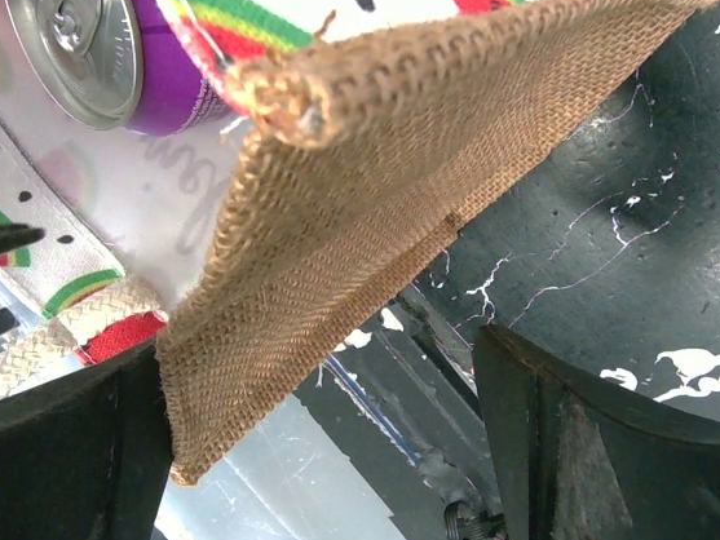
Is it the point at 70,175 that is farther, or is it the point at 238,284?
the point at 70,175

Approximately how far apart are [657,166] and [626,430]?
13.6 centimetres

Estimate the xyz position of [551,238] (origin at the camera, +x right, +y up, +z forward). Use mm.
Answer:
(77, 13, 204)

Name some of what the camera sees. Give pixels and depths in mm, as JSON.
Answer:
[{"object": "purple can", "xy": [92, 38], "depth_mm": 127}]

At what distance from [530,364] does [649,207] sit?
108mm

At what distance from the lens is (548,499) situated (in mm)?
95

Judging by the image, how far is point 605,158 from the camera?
0.593 ft

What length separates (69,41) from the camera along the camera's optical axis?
132 mm

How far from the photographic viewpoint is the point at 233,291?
86 millimetres

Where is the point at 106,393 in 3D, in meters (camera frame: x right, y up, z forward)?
(-0.046, -0.023, 0.092)

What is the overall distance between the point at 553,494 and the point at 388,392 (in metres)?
0.211

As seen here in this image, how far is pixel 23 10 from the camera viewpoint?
13.7 cm

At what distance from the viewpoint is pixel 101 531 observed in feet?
0.296

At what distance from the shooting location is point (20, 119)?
0.519ft

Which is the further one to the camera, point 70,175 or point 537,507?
point 70,175

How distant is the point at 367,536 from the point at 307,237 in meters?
0.361

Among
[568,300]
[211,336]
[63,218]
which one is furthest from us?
[568,300]

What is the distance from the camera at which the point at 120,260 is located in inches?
6.06
